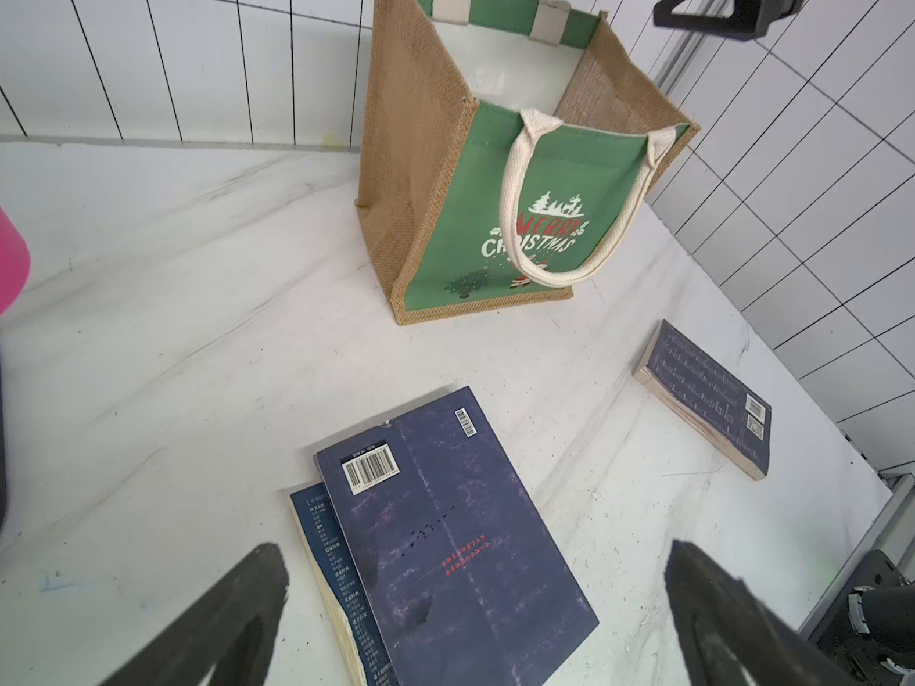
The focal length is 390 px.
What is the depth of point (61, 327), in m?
0.304
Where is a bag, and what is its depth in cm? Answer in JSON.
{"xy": [504, 190], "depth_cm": 28.1}
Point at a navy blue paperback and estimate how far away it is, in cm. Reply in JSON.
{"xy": [318, 522], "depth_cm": 28.2}
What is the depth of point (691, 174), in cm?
76.9
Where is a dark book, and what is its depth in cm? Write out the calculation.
Position in the image: (481, 609)
Opposite edges: (366, 595), (541, 518)
Span in pixels = √((541 − 366)² + (595 − 518)²) = 191 px
Real span ≈ 14.4 cm
Distance from the camera = focal length × real span ÷ span in pixels = 390 × 14.4 ÷ 191 = 29.4 cm
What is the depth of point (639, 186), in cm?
34.5
